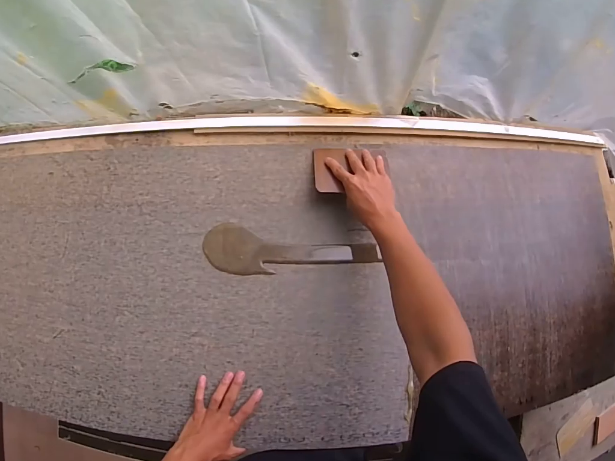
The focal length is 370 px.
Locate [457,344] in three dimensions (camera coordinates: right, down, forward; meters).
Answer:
(0.163, 0.120, 0.356)

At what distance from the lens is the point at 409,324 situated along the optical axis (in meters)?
0.423

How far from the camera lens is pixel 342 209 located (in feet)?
2.131

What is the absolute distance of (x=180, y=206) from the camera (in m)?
0.629

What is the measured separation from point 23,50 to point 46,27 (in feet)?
0.244

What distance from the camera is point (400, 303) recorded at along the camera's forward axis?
454 millimetres

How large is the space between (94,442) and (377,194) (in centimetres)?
144.6

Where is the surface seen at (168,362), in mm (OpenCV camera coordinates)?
(-223, 226, 561)

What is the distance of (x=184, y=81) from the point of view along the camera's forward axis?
1.825 ft

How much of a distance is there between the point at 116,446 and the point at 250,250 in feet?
3.759

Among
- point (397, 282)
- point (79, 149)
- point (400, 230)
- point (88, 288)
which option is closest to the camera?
point (397, 282)

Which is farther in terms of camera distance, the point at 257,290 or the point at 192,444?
the point at 257,290

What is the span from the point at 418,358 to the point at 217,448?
1.111 feet

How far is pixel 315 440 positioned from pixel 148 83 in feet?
2.185

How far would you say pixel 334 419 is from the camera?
55.7 centimetres

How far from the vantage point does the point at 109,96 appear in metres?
0.565

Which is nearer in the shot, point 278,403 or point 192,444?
point 192,444

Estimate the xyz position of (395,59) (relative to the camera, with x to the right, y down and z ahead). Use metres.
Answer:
(0.138, -0.242, 0.489)

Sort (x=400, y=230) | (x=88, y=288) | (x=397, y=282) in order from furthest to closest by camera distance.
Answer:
(x=88, y=288)
(x=400, y=230)
(x=397, y=282)

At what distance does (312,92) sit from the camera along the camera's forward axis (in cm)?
61.3

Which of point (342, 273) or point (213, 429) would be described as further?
point (342, 273)

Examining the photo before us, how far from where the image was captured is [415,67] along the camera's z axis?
50.7 centimetres

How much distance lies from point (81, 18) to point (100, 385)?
584mm
